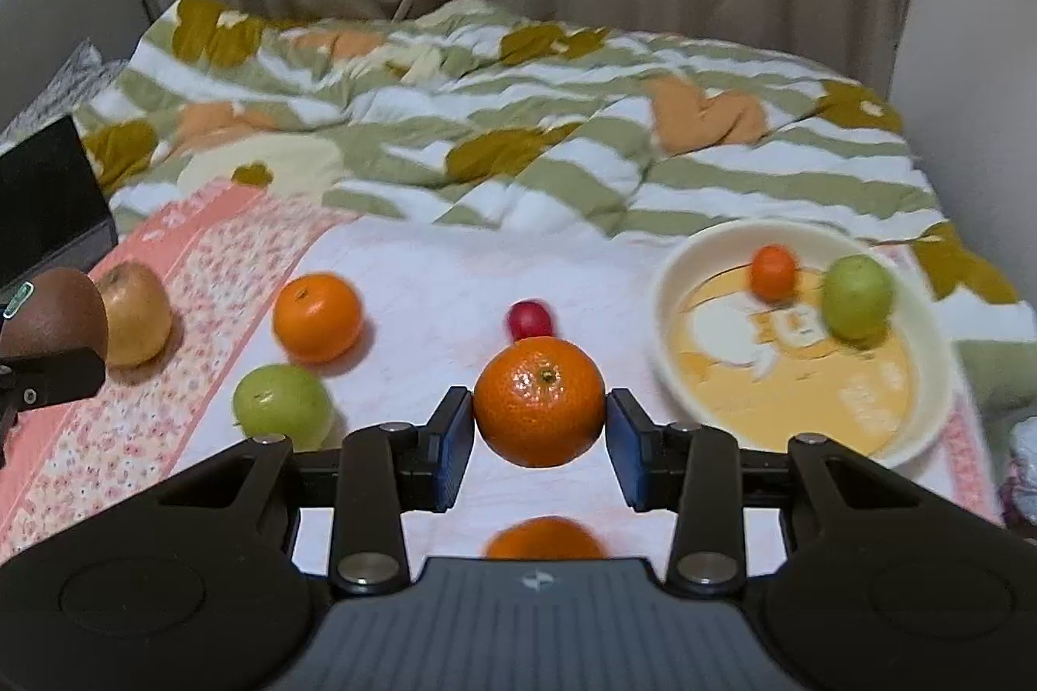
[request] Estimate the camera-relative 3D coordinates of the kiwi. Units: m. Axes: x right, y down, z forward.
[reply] (-0.173, 0.019, 0.155)
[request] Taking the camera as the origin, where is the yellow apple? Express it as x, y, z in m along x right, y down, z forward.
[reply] (-0.261, 0.034, 0.312)
